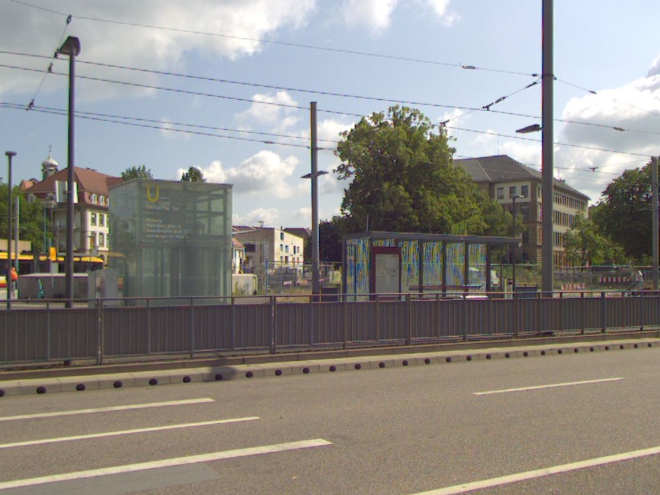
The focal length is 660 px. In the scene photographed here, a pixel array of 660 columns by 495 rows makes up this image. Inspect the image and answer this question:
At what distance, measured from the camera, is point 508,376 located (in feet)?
31.6

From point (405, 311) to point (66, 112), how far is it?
680cm

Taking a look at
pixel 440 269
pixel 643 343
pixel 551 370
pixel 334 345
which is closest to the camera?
pixel 551 370

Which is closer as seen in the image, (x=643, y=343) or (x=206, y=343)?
(x=206, y=343)

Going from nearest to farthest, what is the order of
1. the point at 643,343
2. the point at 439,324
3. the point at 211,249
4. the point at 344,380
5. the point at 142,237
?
the point at 344,380, the point at 439,324, the point at 643,343, the point at 142,237, the point at 211,249

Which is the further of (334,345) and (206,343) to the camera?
(334,345)

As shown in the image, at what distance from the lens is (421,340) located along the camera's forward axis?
41.5 feet

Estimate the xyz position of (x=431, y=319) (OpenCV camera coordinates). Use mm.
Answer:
(1964, 1345, 12862)

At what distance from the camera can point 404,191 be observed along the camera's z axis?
74.0 m

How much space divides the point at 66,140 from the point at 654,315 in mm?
14156

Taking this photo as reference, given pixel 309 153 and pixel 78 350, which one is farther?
pixel 309 153

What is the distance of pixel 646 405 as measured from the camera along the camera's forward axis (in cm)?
728

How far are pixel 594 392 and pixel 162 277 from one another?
15580 millimetres

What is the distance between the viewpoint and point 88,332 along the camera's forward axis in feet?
31.4

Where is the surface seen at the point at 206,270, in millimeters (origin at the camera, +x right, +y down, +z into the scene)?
(-4275, 770, 22605)

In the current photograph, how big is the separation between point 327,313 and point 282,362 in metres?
1.55

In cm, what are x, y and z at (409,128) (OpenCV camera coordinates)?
(943, -1359, 7883)

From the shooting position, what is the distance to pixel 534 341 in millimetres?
13751

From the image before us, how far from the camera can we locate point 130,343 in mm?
9836

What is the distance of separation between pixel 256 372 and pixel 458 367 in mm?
3329

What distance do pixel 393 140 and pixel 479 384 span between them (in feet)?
224

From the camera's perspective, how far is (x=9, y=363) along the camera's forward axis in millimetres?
9162

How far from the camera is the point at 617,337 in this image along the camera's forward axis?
48.9 feet
